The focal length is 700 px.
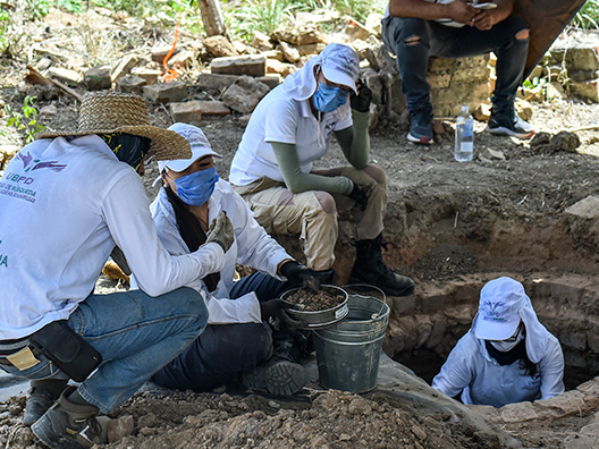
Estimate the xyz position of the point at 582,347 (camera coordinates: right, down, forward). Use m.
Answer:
(2.14, 0.93, 5.41)

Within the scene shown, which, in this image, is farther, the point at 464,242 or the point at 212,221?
the point at 464,242

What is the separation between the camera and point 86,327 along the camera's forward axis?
2.72 meters

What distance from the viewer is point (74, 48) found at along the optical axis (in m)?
8.37

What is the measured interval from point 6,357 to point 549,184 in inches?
184

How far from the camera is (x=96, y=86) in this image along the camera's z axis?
7426 mm

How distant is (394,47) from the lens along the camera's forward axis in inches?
258

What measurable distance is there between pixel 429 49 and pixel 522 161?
135cm

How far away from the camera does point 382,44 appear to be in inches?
287

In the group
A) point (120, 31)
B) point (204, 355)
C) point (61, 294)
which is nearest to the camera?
point (61, 294)

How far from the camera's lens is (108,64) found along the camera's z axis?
7933 mm

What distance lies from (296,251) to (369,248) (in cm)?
53

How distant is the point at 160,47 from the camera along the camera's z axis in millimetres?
8219

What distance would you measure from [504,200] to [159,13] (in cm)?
550

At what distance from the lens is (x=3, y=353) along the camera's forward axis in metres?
2.63

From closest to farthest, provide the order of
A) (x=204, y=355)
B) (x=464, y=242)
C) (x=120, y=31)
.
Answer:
1. (x=204, y=355)
2. (x=464, y=242)
3. (x=120, y=31)

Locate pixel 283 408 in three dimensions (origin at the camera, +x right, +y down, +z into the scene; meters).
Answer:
(-0.08, 0.87, 3.30)

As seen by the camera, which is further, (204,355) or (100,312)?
(204,355)

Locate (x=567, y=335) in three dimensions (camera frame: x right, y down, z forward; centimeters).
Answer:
(204, 84, 542)

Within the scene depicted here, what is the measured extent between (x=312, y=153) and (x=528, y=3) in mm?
3511

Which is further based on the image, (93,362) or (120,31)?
(120,31)

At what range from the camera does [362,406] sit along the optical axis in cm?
304

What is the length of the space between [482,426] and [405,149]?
3700 mm
